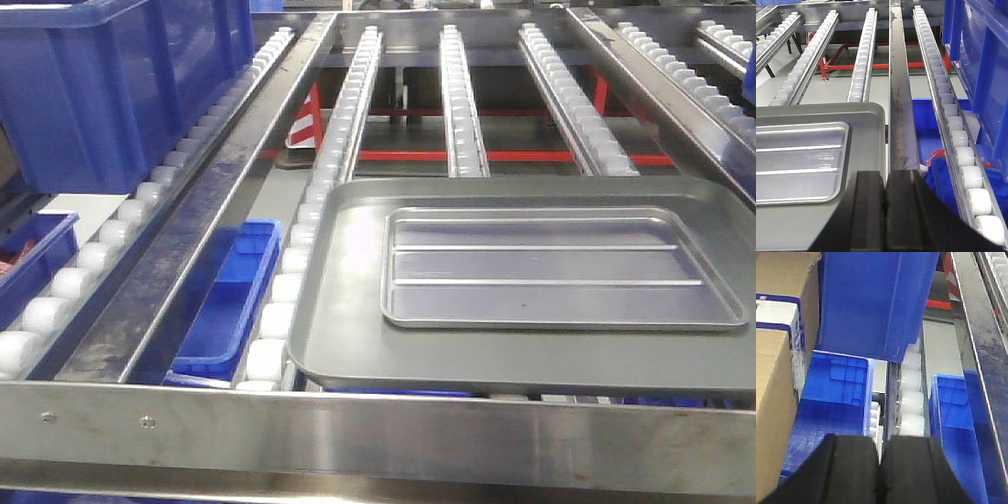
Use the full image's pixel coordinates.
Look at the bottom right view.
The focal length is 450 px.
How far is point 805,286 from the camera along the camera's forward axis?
362 millimetres

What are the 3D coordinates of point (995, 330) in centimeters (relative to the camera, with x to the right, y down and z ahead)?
(13.2, -5.6, 53.1)

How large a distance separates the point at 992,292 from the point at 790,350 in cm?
47.4

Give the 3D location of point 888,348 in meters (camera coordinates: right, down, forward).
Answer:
(0.007, -0.031, 0.469)

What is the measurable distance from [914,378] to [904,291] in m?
0.102

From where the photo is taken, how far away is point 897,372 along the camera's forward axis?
0.492m

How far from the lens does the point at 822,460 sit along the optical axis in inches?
4.13

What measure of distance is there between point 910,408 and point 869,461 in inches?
14.59

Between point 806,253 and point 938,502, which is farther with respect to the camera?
point 806,253

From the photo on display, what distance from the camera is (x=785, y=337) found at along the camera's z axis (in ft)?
1.003

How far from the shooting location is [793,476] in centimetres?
9.7

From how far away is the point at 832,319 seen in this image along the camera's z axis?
0.445 m

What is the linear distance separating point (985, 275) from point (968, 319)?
24.9 centimetres

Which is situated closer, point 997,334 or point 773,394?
point 773,394

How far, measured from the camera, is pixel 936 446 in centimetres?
11.1

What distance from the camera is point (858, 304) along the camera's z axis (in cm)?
43.8

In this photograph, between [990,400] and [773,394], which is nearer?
[773,394]
